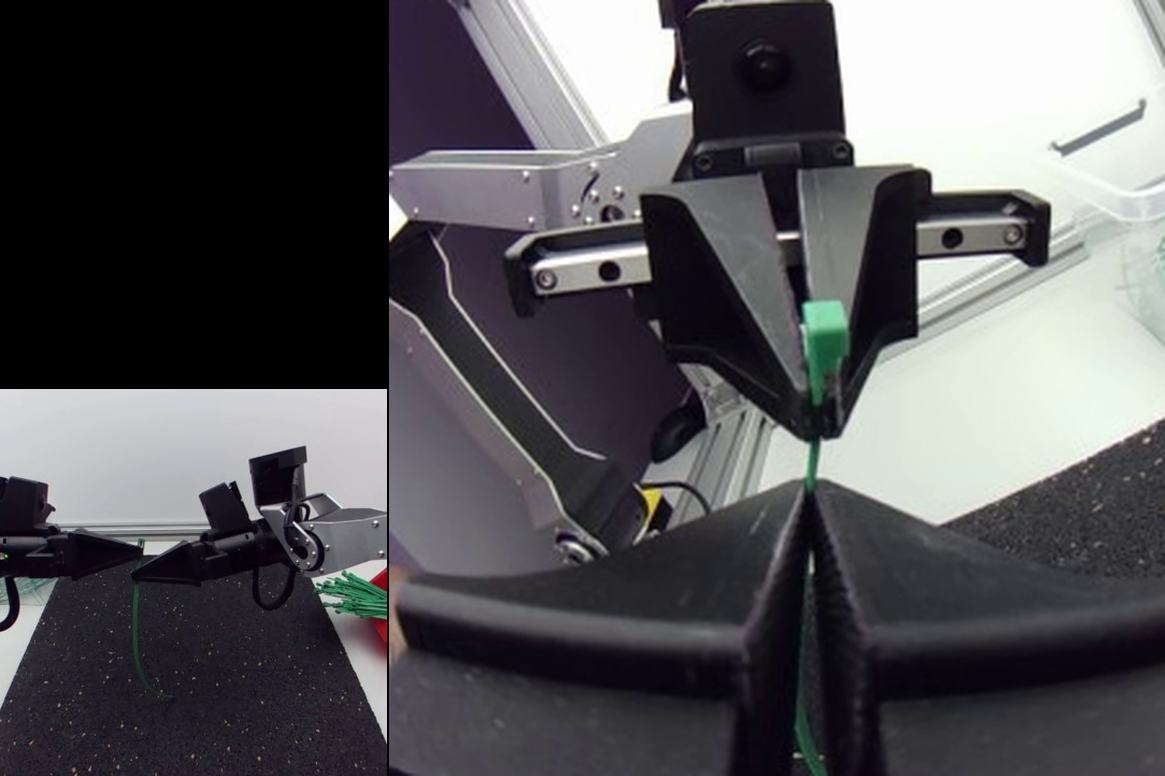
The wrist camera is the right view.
**Question:** Please identify which of the point at (449,336) and the point at (712,89) is nearest the camera.
**Answer:** the point at (712,89)

**Question:** From this vantage point, how far off is the point at (953,454) (cm)?
**Answer:** 50.2 centimeters

**Question:** What depth does the camera see the point at (1142,374) at (cm)?
**Answer:** 42.1 centimeters

**Question:** From where this photo was taken, how far away is the point at (891,45) (cm)?
**Answer:** 59.8 centimeters

**Question:** The point at (953,454) to the point at (449,336), how far (cm)?
**Answer:** 43.1 centimeters

